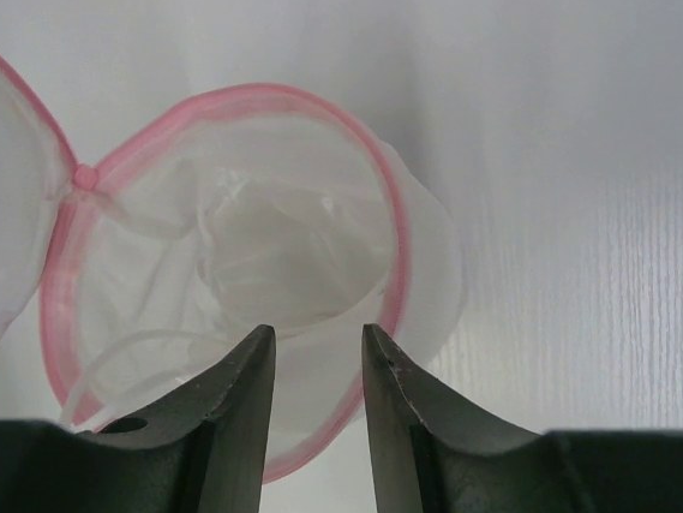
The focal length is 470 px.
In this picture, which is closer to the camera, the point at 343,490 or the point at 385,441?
the point at 385,441

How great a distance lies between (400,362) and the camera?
11.0 cm

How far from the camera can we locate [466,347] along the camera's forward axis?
27.6cm

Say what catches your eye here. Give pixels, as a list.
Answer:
- bra (263,258)

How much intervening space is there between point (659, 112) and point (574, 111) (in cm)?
3.8

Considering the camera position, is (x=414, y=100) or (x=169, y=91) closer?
(x=414, y=100)

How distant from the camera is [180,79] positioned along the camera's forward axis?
13.13 inches

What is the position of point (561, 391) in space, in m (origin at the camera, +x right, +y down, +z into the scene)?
(0.121, 0.074, 0.260)

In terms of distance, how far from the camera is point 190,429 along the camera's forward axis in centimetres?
6.9

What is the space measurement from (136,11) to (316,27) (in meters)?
0.148

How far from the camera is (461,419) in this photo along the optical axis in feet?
0.254

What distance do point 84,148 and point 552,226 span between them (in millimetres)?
347

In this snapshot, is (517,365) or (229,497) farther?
(517,365)

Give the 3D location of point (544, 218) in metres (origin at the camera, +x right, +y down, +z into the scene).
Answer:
(0.109, -0.021, 0.257)

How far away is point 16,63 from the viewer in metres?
0.390

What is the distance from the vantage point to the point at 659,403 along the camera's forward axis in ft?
0.799

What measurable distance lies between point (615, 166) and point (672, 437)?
0.246 metres

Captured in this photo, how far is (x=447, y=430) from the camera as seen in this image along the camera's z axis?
0.071 metres
